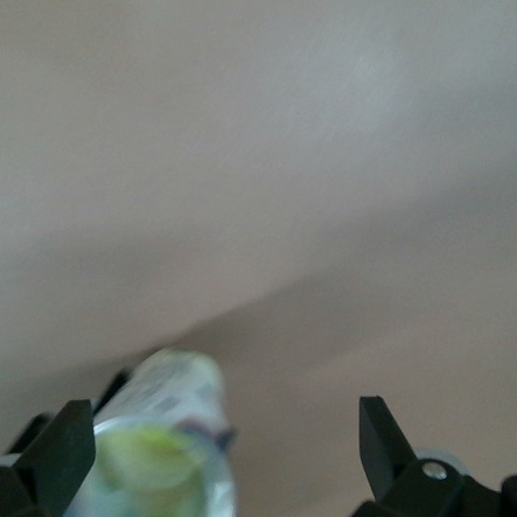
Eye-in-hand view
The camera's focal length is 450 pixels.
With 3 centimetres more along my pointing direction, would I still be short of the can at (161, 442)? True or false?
true
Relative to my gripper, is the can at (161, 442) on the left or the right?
left
